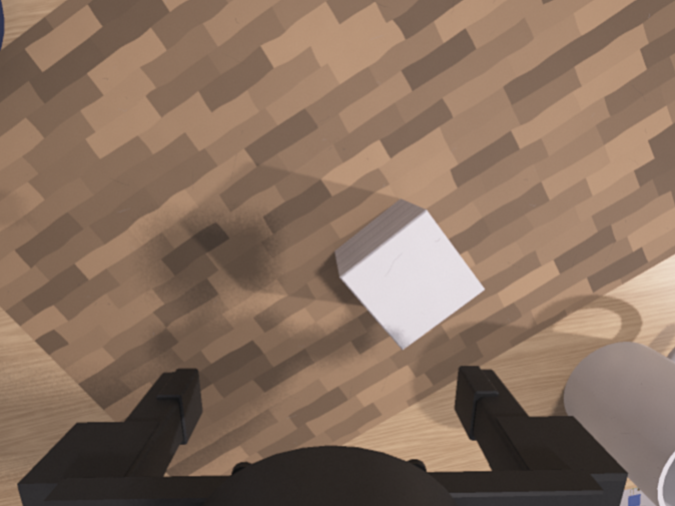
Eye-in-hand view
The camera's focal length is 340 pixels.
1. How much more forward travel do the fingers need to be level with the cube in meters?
0.068 meters.
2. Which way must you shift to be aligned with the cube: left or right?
Right.
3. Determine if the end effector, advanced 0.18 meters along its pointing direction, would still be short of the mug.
Nope.
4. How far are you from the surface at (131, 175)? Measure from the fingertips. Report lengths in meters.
0.186 meters.
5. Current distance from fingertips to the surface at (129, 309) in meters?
0.185 meters.
